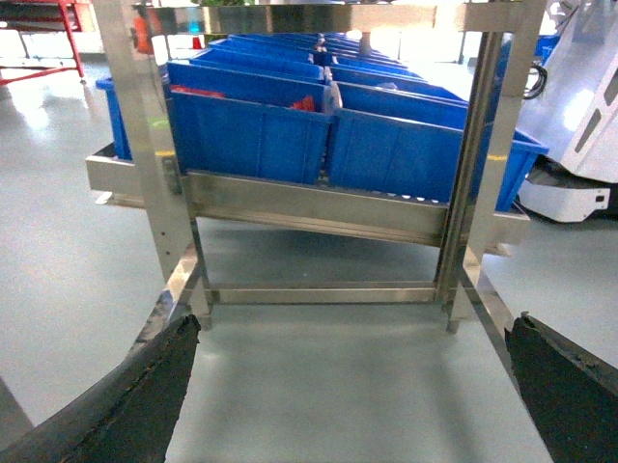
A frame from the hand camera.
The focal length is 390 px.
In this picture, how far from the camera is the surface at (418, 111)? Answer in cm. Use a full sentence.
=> In this image, the depth of the surface at (418, 111) is roughly 111.4 cm.
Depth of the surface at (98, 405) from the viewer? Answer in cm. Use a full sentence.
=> From the lens, the surface at (98, 405) is about 6.8 cm away.
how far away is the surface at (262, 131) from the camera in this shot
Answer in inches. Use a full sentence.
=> From where the picture was taken, the surface at (262, 131) is about 32.1 in away.
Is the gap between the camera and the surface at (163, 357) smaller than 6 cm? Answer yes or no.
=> no
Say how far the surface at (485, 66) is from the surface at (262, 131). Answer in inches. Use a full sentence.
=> Measured point to point, the surface at (485, 66) and the surface at (262, 131) are 17.2 in apart.
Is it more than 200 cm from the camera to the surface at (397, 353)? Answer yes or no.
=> no
